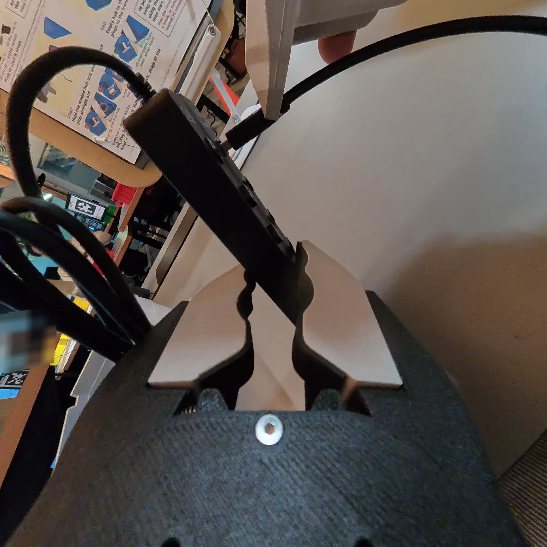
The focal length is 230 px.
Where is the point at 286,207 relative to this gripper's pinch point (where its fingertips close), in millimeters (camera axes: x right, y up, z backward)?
(18, 77, -155)

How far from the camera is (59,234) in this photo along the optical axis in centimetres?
7.1

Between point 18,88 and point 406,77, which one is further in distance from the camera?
point 406,77

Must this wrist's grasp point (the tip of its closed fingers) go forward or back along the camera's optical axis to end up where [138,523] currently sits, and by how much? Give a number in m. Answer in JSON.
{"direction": "back", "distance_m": 0.106}

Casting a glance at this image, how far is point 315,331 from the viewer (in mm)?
79

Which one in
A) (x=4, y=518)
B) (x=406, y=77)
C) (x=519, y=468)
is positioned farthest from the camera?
(x=4, y=518)

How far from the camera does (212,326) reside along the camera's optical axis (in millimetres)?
81

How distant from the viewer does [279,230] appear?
0.428ft

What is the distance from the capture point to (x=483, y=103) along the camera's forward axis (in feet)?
0.54

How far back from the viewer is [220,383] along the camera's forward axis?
72 mm

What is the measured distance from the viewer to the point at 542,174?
127 millimetres

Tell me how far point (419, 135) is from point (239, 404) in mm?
302

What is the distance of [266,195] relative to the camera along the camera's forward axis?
34.8 centimetres

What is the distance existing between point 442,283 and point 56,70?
0.20m

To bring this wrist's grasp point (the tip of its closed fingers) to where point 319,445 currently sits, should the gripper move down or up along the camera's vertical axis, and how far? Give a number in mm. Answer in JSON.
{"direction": "down", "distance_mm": 45}

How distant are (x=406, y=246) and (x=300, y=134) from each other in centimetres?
25.3

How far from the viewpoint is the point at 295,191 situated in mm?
296

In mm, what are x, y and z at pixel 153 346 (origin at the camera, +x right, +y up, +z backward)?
(-38, -23, -74)

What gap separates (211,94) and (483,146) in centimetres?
486.8

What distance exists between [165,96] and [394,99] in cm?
24.0

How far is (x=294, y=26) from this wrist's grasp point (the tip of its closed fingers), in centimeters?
10.0

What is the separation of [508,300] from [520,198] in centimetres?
6.0

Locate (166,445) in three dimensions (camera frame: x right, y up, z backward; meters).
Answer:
(-0.022, -0.036, -0.048)

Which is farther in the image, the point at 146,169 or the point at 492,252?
the point at 146,169

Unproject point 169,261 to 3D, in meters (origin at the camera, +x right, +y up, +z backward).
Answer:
(-0.272, 0.031, -0.602)

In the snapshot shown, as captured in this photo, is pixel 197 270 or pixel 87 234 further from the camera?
pixel 197 270

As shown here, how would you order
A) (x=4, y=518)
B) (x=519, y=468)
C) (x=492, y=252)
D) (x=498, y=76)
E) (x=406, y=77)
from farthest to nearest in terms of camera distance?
(x=4, y=518) → (x=406, y=77) → (x=498, y=76) → (x=492, y=252) → (x=519, y=468)
